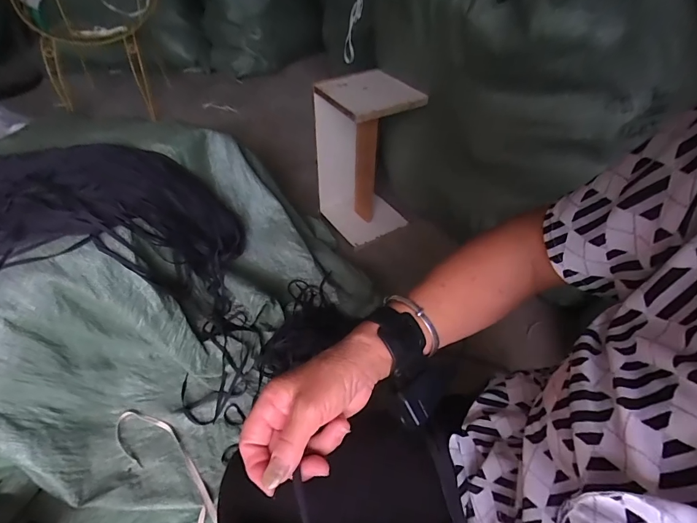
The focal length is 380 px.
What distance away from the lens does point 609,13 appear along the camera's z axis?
62.7 cm

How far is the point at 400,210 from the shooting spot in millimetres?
1319

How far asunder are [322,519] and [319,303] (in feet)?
2.208

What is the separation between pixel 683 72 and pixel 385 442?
82.0cm

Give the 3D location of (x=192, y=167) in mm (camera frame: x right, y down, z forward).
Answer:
(-366, -221, 885)

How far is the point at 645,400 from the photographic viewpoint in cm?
20.0

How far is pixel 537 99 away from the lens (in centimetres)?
75.5

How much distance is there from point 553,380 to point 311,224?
3.100 feet

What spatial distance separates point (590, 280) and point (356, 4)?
1.374m

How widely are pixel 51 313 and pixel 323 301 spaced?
0.542 m

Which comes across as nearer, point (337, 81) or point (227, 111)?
point (337, 81)

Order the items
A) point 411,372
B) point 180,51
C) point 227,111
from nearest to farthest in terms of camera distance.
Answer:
point 411,372 → point 227,111 → point 180,51

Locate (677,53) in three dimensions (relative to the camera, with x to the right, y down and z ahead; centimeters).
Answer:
(56.1, -35.6, 64.4)

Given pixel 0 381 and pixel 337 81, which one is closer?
pixel 0 381

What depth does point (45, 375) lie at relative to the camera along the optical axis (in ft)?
2.118

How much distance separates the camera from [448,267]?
34.5cm

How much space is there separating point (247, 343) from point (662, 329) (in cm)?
75.0

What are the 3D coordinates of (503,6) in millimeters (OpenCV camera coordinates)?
(290, -478, 706)

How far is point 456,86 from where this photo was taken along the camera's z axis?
2.785ft

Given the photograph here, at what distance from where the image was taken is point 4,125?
1214 mm

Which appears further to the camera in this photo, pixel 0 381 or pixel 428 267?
pixel 428 267

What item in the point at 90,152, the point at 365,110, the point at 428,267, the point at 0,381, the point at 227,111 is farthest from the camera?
the point at 227,111

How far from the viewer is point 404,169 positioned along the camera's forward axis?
1.199 metres
